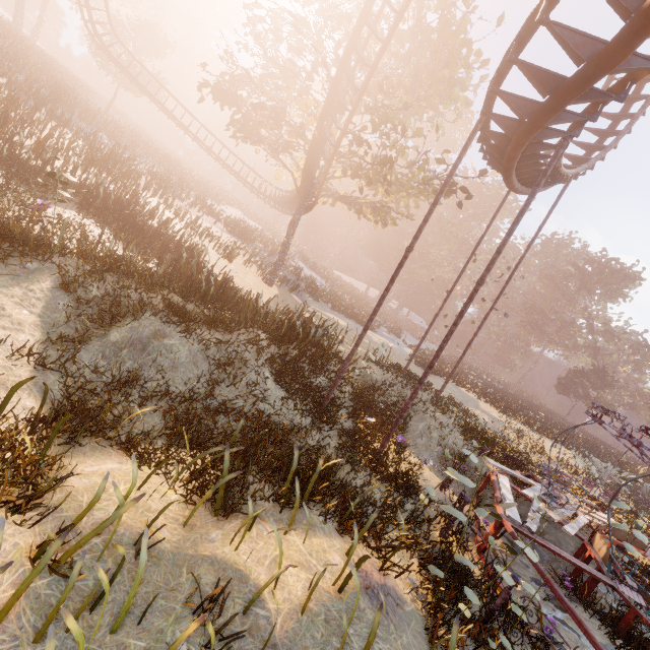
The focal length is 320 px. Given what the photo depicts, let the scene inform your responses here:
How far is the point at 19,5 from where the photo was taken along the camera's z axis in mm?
38031

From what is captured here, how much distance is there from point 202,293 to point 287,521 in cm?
902

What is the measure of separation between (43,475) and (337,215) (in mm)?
63044

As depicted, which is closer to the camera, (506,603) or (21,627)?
(21,627)

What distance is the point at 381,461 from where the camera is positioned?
9.17 meters

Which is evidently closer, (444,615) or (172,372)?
(444,615)

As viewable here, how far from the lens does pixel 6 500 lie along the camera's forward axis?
3.38 metres

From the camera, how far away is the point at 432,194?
68.9ft

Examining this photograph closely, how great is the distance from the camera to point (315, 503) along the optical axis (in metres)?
6.02

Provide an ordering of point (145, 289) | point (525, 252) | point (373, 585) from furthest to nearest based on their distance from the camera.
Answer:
point (525, 252)
point (145, 289)
point (373, 585)

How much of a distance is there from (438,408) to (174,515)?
12.3m

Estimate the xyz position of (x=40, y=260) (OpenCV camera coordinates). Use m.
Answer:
(-6.42, -1.45, 7.33)

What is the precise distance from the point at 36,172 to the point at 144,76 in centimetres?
3584

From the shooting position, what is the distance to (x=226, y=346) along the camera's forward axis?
30.0ft

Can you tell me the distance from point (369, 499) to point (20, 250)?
31.1 ft

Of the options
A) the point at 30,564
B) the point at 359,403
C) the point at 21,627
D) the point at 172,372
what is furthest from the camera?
the point at 359,403

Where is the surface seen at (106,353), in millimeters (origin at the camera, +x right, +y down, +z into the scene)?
(-4759, 629, 7066)

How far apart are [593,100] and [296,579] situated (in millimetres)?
9595

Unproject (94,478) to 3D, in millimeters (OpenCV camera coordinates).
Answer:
(-3210, 2147, 4535)

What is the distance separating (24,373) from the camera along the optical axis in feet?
19.0

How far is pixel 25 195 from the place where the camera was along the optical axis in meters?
10.5

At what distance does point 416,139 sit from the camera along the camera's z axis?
6131 cm

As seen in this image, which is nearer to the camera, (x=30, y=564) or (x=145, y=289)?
(x=30, y=564)
